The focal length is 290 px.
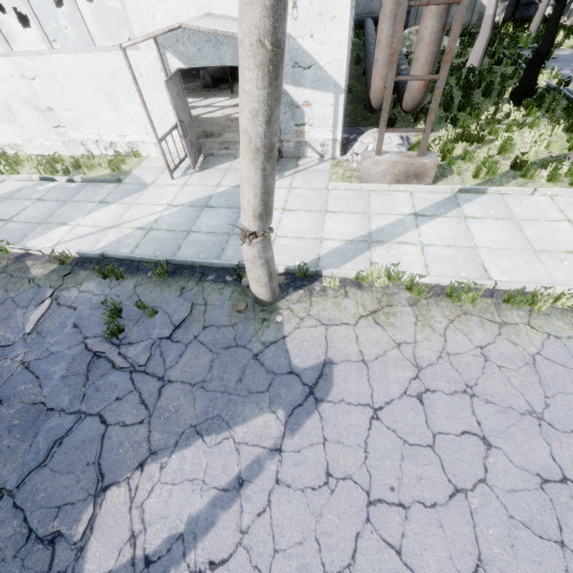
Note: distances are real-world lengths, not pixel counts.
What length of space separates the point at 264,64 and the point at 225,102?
39.3 ft

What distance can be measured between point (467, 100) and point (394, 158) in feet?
20.4

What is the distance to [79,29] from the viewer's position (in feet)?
41.7

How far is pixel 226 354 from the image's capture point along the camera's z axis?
14.4 feet

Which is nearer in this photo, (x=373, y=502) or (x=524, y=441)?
(x=373, y=502)

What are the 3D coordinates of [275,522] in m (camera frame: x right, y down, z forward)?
(-0.12, 2.50, 3.03)

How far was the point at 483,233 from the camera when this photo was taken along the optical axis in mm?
5836

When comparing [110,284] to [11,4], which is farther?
[11,4]

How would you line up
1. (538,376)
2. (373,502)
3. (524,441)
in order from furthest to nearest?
(538,376) > (524,441) > (373,502)

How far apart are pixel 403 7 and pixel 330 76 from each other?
2.19m

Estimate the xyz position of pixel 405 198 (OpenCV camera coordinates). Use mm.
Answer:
(2837, -2109, 6852)

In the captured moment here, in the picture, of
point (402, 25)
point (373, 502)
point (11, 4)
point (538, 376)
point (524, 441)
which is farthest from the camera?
point (11, 4)

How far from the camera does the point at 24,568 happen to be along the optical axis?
9.50 feet

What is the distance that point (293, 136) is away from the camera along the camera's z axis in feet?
27.1

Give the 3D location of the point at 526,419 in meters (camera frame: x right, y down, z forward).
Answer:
(2.95, 1.63, 3.52)

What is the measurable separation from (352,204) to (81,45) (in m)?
15.6

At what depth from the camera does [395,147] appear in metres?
8.02

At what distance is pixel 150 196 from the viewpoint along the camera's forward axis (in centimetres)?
771

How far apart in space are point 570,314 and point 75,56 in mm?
12480

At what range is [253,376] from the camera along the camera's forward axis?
4.13 meters

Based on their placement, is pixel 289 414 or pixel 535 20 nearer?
pixel 289 414

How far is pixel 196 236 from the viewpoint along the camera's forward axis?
6402mm

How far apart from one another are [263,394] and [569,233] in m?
6.67
